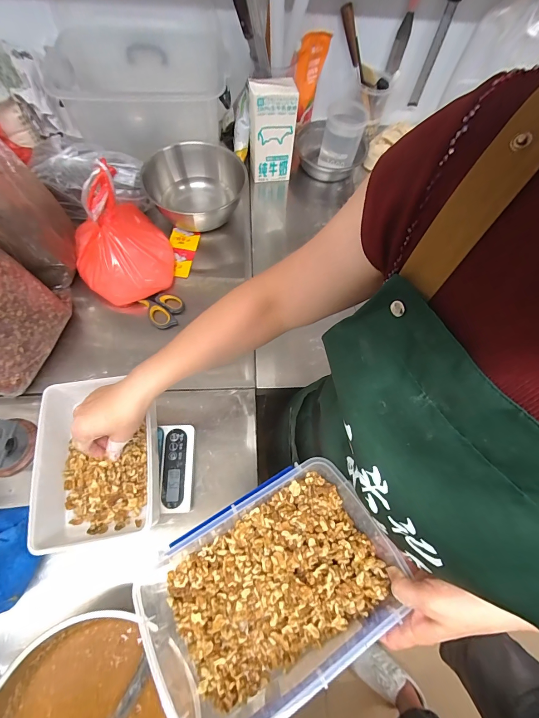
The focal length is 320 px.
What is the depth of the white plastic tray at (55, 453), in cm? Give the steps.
Opposite edges: (92, 379), (92, 543)
Actual size ~ 23.8 cm
Apparent size = 543 - 379 = 164 px
Distance = focal length * actual size / apparent size = 320 * 23.8 / 164 = 46.4 cm
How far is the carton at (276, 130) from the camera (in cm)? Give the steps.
Opposite edges: (272, 78), (276, 181)
Actual size ~ 23.8 cm
Apparent size = sqrt((276 - 272)**2 + (181 - 78)**2) = 103 px
Distance = focal length * actual size / apparent size = 320 * 23.8 / 103 = 73.9 cm
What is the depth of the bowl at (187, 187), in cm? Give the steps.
Opposite edges: (141, 178), (247, 178)
Actual size ~ 23.7 cm
Apparent size = 247 - 141 = 106 px
Distance = focal length * actual size / apparent size = 320 * 23.7 / 106 = 71.5 cm
